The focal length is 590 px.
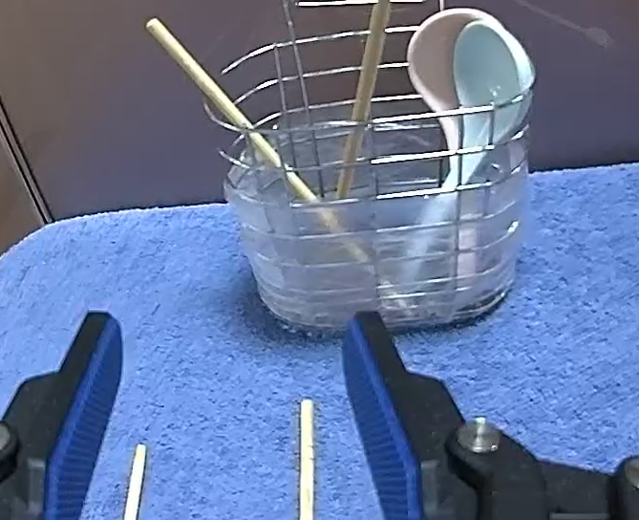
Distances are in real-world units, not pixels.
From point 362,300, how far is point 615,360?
5.50 inches

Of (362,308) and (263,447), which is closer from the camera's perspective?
(263,447)

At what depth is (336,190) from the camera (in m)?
0.26

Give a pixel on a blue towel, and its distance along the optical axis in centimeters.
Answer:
(624, 291), 31.0 centimeters

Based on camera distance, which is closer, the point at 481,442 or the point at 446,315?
the point at 481,442

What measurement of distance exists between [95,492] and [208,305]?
13.2cm

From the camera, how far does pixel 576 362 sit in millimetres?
282

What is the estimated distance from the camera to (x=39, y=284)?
0.38 m

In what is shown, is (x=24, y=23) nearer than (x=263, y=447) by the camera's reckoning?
No

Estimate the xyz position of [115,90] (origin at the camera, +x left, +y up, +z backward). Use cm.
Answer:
(13.6, 11.2, -36.4)

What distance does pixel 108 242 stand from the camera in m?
0.40

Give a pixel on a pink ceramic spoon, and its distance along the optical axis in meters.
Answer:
(433,60), 0.258 meters

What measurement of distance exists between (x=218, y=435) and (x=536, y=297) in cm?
18.7

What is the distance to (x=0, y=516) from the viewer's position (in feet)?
0.21

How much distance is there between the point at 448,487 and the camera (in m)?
0.08

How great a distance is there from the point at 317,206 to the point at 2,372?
0.734ft

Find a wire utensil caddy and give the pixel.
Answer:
(375, 233)

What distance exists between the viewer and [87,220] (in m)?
0.42

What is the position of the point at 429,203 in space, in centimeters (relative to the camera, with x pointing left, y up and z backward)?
(-4.9, 2.4, -25.8)

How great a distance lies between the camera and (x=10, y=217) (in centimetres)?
44.4
